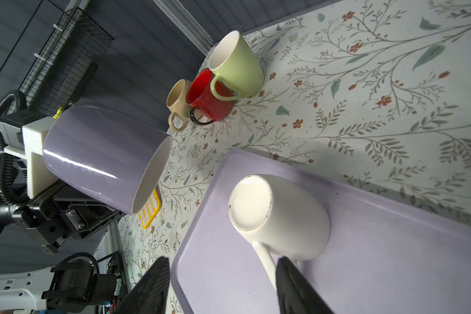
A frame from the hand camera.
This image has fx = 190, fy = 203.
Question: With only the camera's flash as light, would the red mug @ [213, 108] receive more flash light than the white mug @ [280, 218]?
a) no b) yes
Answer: a

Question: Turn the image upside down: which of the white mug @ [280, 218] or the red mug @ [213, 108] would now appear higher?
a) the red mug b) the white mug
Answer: b

